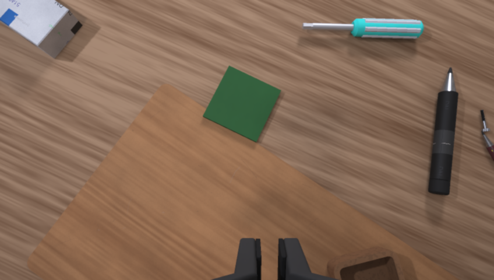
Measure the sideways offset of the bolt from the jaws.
Right 228 mm.
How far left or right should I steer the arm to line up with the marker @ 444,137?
Right 177 mm.
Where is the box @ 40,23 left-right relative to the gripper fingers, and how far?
Left 200 mm.
